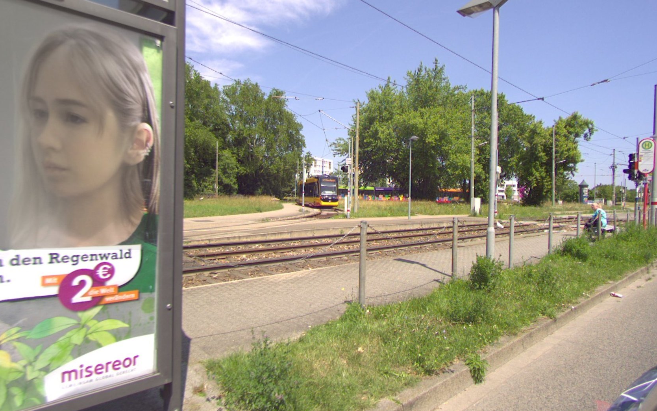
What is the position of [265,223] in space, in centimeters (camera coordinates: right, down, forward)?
(-293, 78, 1799)

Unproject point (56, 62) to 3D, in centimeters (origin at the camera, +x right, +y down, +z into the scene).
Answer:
(-124, -62, 174)

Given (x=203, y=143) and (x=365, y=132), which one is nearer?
(x=365, y=132)

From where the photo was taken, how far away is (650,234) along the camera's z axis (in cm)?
1057

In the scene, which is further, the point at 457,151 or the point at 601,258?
the point at 457,151

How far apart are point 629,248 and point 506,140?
61067 mm

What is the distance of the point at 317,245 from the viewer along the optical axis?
11376 millimetres

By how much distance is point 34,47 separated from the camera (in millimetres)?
1682

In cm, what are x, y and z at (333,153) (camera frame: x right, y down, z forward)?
(80, -850, 6627)

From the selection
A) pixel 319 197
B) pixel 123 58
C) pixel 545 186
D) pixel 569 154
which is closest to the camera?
pixel 123 58

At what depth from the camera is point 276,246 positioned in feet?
38.6

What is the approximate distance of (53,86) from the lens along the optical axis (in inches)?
67.9

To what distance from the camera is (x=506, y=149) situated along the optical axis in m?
69.9

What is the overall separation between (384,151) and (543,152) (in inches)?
833

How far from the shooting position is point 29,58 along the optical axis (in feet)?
5.43

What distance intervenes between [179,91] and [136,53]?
27cm

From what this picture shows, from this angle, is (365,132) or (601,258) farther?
(365,132)

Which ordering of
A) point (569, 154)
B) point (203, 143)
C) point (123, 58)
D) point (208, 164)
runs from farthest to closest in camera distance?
point (208, 164), point (203, 143), point (569, 154), point (123, 58)

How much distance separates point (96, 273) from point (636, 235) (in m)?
13.5

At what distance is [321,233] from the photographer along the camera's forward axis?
14377 mm

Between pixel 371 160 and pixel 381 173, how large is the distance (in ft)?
19.8

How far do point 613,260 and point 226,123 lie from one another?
247 ft

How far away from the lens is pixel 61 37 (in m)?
1.74
